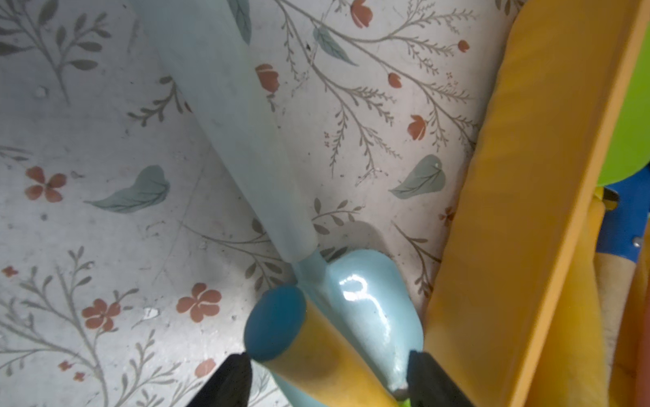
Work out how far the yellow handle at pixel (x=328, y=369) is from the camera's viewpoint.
9.2 cm
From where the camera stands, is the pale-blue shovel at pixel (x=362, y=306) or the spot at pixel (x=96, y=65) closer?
The spot at pixel (x=96, y=65)
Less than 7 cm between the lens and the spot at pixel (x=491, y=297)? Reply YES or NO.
NO
